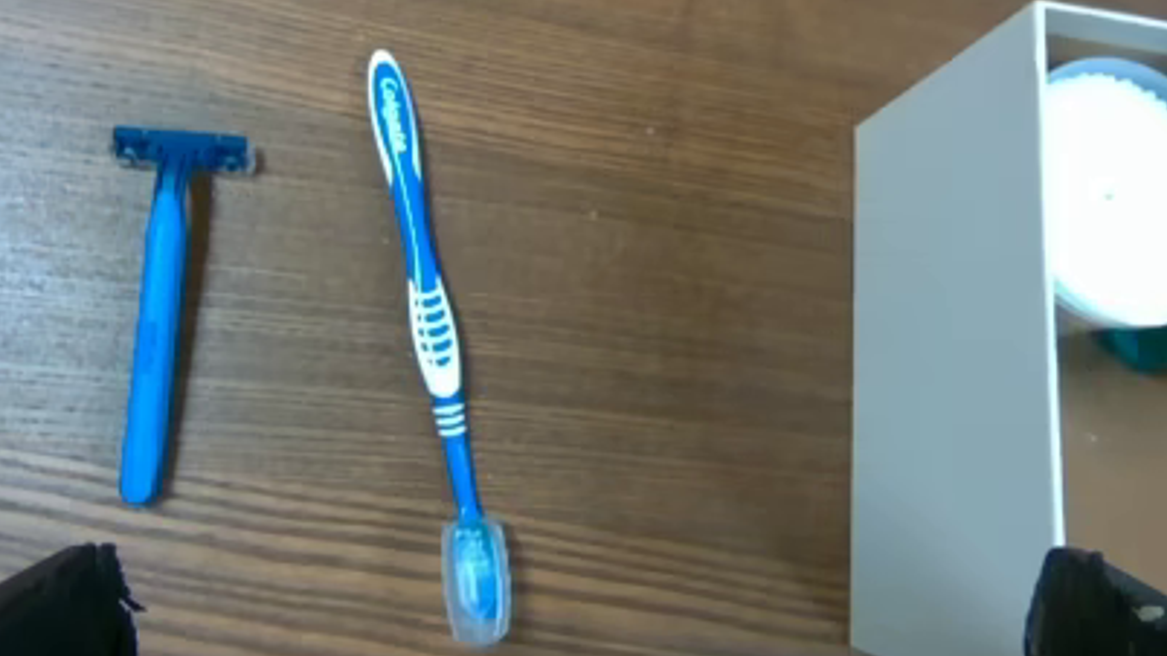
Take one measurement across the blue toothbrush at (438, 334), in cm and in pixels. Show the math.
Real size ≈ 18.3 cm
Opposite edges: (396, 63), (486, 642)
Size in pixels = √((486 - 396)² + (642 - 63)²) = 586 px
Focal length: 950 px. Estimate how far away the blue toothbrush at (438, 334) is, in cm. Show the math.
Distance from the camera = focal length × real size / size in pixels = 950 × 18.3 / 586 = 29.7 cm
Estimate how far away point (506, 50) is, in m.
0.329
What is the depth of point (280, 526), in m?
0.283
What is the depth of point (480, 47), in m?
0.327
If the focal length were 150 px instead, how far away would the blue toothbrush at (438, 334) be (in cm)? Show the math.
Distance from the camera = focal length × real size / size in pixels = 150 × 18.3 / 586 = 4.7 cm
